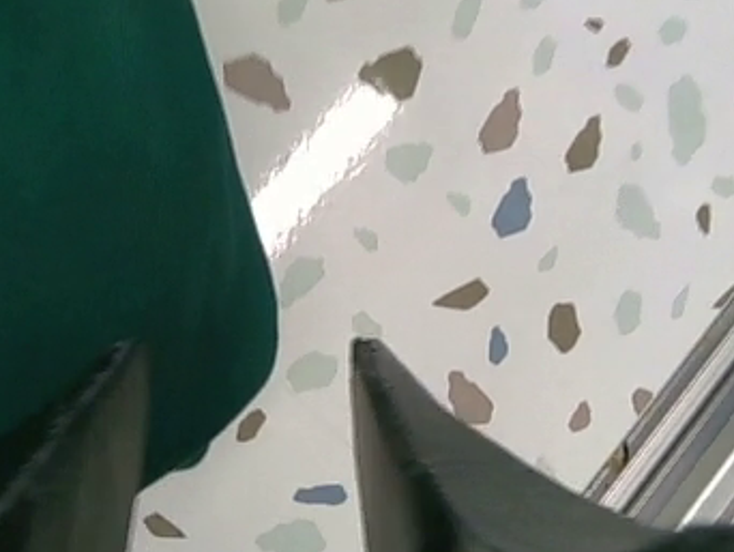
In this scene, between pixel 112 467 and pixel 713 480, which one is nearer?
pixel 112 467

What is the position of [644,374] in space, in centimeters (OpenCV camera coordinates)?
(9.2, 3.2, 28.9)

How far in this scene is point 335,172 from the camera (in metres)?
0.236

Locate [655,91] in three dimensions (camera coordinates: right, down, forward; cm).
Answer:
(9.3, -6.0, 27.5)

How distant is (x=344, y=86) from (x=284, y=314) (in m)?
0.066

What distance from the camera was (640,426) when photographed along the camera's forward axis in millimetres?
291

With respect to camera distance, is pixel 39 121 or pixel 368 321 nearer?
pixel 39 121

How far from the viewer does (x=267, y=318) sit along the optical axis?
20.3 cm

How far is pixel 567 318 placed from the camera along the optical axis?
0.274 m

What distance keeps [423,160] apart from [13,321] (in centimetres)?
13.2

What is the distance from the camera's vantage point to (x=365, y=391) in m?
0.119

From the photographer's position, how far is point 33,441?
9.6 centimetres

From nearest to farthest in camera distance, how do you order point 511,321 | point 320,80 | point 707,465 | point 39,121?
point 39,121 → point 320,80 → point 511,321 → point 707,465

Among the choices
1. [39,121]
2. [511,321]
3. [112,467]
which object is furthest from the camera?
[511,321]

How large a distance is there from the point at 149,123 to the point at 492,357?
0.473 feet

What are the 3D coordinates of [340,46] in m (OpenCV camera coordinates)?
(-0.008, -0.064, 0.231)

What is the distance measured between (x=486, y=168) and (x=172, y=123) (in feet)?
0.392

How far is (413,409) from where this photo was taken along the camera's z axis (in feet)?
0.358

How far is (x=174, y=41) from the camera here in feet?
0.521

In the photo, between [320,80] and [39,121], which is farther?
[320,80]

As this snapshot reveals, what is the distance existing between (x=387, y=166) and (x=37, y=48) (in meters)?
0.116

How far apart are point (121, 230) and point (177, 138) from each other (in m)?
0.021

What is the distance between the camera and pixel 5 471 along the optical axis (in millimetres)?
87
